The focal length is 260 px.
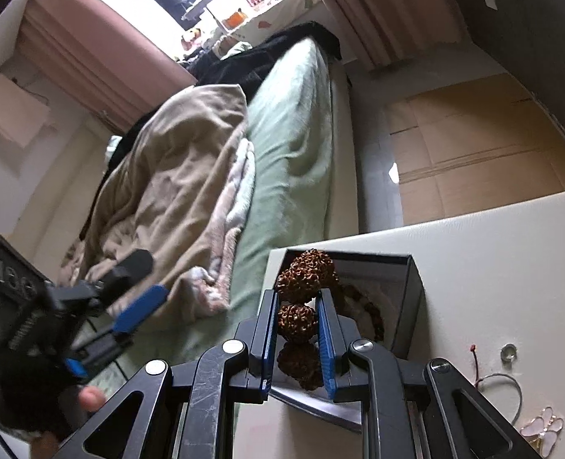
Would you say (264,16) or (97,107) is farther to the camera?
(97,107)

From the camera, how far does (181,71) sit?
1382 millimetres

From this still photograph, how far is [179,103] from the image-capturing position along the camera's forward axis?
52.6cm

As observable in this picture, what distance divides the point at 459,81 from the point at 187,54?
6.729 feet

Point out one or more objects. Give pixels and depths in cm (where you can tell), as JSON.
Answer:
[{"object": "box", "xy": [410, 300], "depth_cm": 14.7}, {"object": "silver ring", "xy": [509, 352]}, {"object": "string", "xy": [296, 319]}, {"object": "thin cord bracelet", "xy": [511, 387]}]

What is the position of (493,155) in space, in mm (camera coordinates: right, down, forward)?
(661, -239, 580)

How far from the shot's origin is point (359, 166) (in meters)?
0.929

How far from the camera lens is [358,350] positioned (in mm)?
73

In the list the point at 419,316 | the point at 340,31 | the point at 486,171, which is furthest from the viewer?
the point at 340,31

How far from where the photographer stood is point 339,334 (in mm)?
84

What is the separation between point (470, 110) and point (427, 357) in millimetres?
988

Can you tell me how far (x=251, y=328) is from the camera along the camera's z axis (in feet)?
0.298

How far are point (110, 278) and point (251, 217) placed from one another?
0.902ft

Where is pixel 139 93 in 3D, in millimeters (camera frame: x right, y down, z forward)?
(-1071, -1004, 1479)

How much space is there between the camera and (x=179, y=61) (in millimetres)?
1690

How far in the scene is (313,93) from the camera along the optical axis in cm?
62.8

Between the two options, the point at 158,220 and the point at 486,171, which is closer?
the point at 158,220

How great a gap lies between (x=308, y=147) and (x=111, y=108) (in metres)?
1.985
